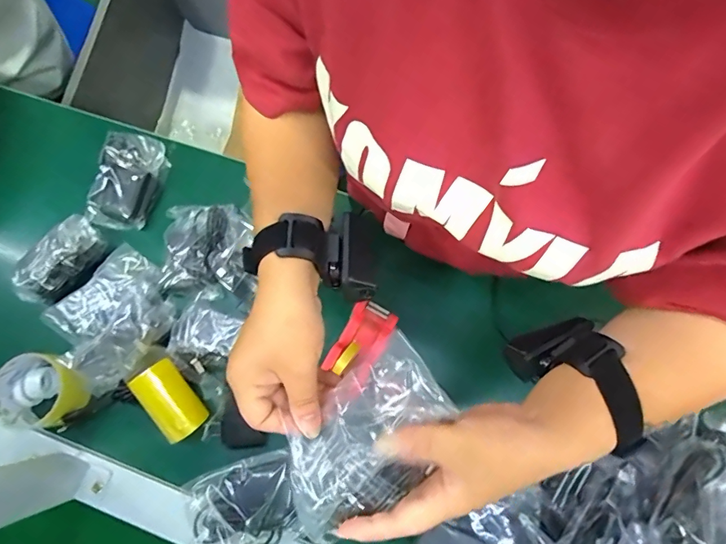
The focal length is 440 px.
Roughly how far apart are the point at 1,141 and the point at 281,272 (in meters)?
0.652

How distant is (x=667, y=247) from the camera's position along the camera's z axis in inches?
10.00

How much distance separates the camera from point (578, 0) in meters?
0.164

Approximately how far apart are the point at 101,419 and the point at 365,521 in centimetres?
41.1

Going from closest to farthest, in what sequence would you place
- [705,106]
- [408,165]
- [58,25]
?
[705,106]
[408,165]
[58,25]

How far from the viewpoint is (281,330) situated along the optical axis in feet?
0.959

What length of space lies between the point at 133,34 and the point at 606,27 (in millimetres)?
930

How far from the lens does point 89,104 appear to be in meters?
0.781

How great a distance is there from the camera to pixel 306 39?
25.6cm

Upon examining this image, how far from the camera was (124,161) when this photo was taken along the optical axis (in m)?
0.562

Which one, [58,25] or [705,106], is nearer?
[705,106]

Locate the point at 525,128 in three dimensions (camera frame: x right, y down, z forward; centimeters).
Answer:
(7.5, -6.7, 20.9)

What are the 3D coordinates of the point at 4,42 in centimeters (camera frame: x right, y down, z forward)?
(-64.9, -41.5, 77.1)

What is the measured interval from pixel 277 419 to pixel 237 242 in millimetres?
276

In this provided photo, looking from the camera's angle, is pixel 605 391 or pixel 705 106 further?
pixel 605 391

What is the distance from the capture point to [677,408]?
0.292 meters

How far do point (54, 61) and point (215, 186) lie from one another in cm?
50.5

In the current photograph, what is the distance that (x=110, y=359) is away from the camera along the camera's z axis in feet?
1.575

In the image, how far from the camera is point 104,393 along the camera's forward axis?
0.491 meters

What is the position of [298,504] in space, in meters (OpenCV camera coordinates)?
(-0.044, 0.156, 0.294)

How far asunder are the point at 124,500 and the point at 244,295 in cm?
26.8

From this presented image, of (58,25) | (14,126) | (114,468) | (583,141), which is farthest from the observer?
(58,25)

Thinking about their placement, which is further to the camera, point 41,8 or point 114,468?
point 41,8
